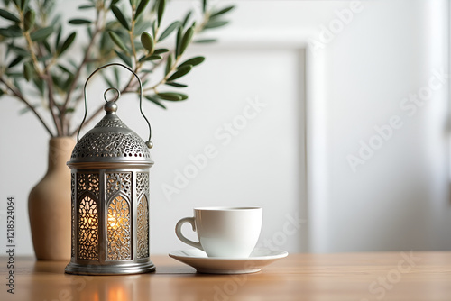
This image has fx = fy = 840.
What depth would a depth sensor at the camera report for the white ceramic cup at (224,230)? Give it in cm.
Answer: approx. 108.1 centimetres
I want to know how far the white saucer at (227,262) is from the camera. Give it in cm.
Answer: approx. 105.0 centimetres
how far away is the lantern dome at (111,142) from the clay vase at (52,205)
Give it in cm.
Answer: approx. 23.3 centimetres
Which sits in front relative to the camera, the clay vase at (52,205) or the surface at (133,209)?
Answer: the surface at (133,209)
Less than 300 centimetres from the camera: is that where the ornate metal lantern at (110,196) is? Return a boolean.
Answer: true
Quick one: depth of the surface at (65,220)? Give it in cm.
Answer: approx. 126.7 centimetres
